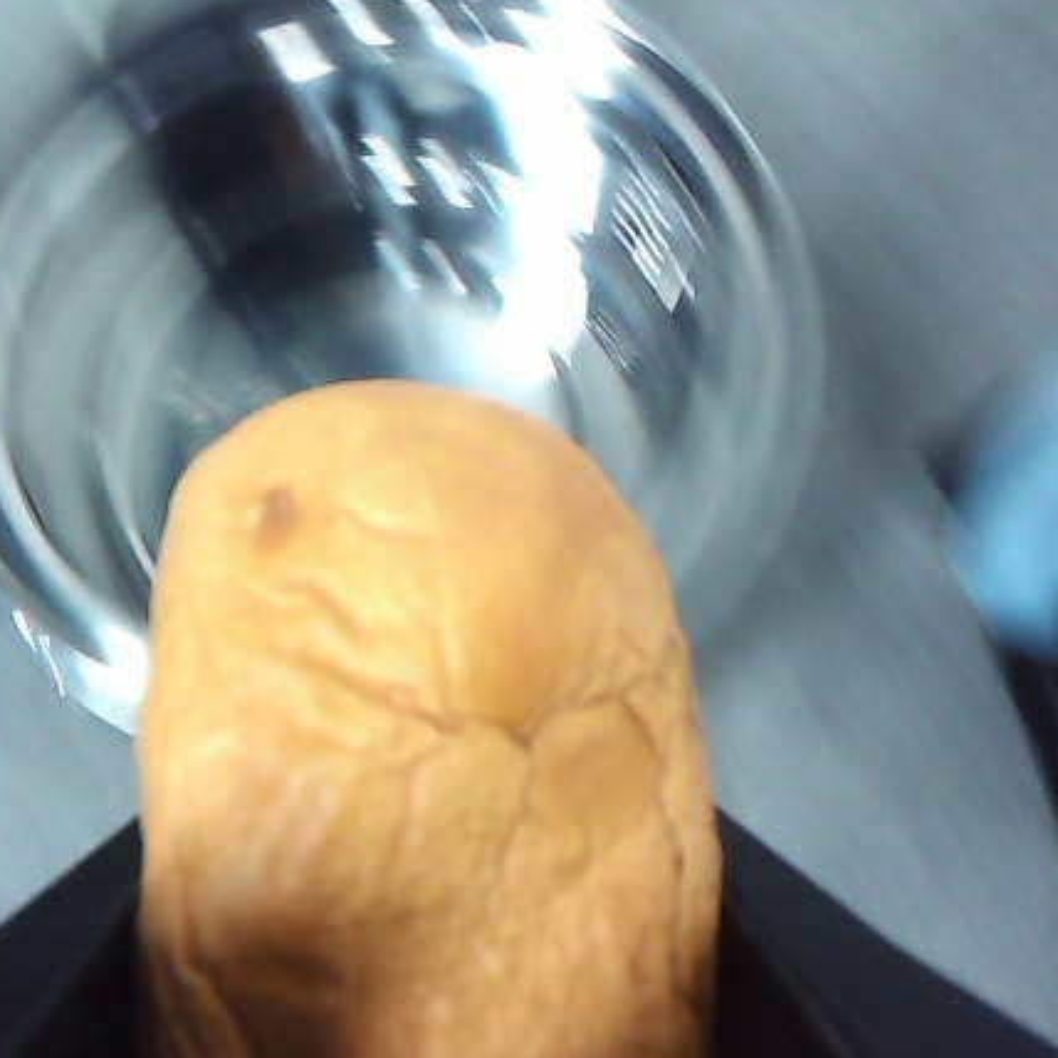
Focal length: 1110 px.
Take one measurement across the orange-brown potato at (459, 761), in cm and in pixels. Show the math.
True span ≈ 5.1 cm
Edges: (139, 761), (708, 761)
Span in the image = 708 - 139 = 569 px
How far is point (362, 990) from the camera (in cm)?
8.4
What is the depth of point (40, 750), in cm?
41.4
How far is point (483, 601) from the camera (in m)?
0.095
